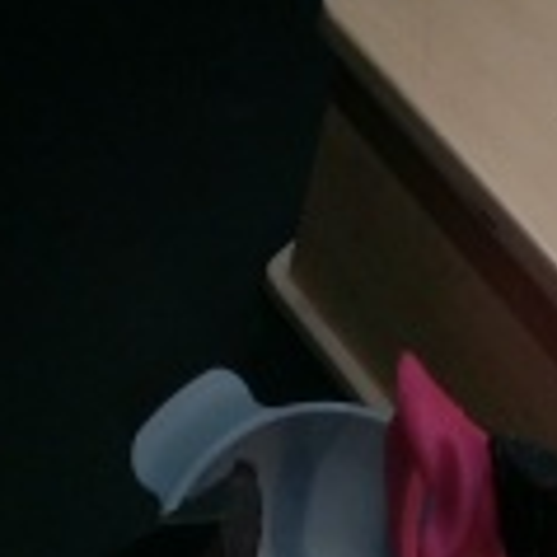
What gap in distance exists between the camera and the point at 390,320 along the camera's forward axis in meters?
0.265

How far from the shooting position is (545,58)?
0.232 meters

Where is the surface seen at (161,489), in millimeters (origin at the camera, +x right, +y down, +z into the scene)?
(-41, 56, 262)

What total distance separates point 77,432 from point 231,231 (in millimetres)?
96

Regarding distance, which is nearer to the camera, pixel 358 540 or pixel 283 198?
pixel 358 540

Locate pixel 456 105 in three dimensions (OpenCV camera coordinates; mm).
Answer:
(52, -38, 214)

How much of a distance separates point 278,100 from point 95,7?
97 mm

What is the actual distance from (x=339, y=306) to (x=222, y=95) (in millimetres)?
122

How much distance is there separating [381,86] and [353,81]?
0.021m

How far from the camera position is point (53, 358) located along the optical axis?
0.290 m

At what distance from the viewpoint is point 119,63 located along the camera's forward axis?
36.9 cm

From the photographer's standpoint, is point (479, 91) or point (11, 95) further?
point (11, 95)

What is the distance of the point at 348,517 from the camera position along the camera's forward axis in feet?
0.802

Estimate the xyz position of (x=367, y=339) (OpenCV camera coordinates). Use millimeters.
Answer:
(34, 18, 280)

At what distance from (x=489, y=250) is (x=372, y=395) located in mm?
83

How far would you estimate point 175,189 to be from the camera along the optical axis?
338 mm

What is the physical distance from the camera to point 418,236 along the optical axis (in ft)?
0.782

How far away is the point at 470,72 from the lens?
0.221 meters

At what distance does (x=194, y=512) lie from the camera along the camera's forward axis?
0.119 metres

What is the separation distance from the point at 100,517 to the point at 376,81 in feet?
0.484

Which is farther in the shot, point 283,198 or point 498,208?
point 283,198
